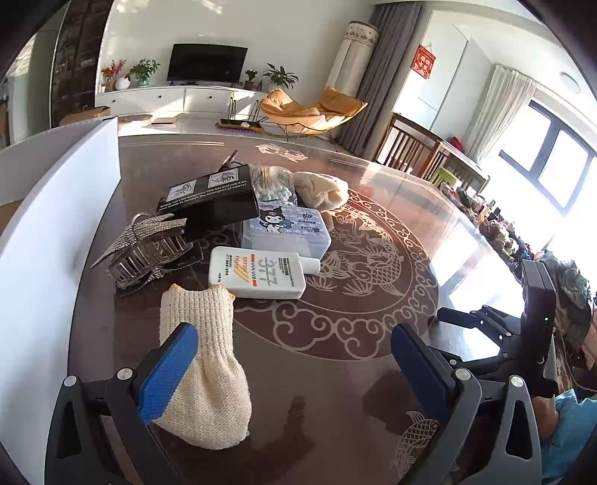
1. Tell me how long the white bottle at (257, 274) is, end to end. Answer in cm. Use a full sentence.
Judging from the image, the white bottle at (257, 274) is about 8.2cm long.
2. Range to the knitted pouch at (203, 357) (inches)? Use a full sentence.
Relative to the camera, the knitted pouch at (203, 357) sits at a depth of 4.8in.
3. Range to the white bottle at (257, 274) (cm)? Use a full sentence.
In this image, the depth of the white bottle at (257, 274) is roughly 18.9cm.
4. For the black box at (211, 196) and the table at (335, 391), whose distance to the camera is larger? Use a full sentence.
Checking the black box at (211, 196) against the table at (335, 391), the farther from the camera turns out to be the black box.
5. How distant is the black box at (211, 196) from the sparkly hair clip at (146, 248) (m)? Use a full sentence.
As the crow flies, the sparkly hair clip at (146, 248) to the black box at (211, 196) is 0.071m.
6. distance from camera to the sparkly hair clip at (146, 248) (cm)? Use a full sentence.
In camera coordinates, the sparkly hair clip at (146, 248) has a depth of 15.0cm.
